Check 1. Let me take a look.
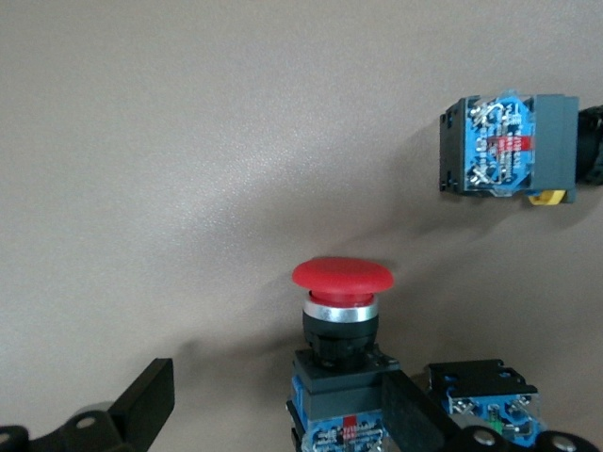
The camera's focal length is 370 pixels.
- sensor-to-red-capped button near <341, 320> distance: 133 mm
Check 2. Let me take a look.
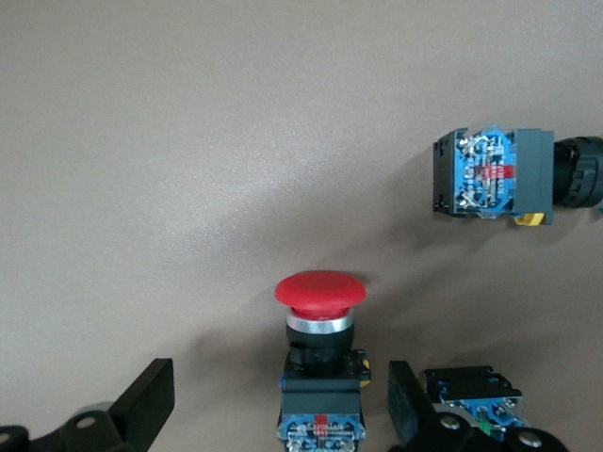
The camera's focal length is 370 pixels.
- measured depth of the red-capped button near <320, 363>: 150 mm
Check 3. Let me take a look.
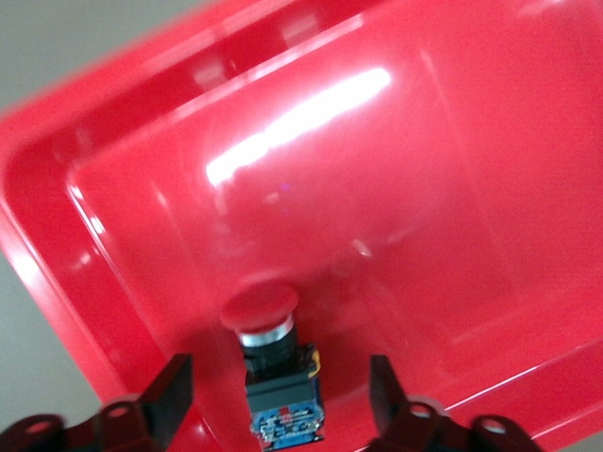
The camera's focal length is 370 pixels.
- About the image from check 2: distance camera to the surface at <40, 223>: 176 mm
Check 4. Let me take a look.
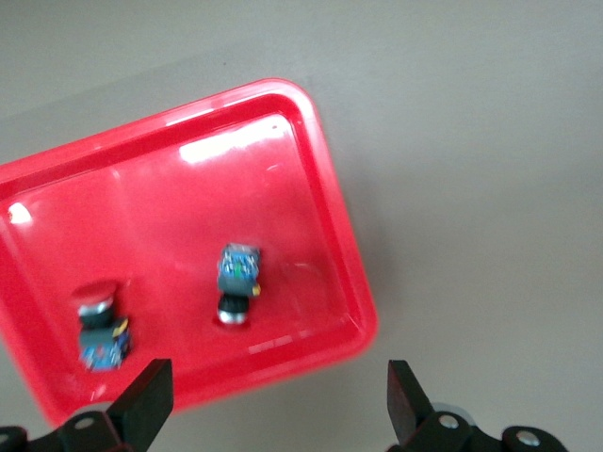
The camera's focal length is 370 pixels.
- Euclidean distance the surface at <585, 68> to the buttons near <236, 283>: 374 mm
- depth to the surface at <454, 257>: 363 mm
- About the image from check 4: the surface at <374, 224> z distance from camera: 353 mm
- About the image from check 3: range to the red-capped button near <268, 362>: 168 mm
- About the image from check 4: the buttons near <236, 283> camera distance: 323 mm
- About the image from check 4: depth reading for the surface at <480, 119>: 338 mm
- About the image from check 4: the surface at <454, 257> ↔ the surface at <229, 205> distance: 226 mm
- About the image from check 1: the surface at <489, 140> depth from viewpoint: 126 mm
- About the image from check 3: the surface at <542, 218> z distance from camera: 192 mm
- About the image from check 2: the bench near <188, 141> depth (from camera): 172 mm
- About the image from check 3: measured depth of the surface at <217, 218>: 188 mm
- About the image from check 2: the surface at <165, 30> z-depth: 168 mm
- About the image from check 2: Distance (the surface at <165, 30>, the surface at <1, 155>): 100 mm
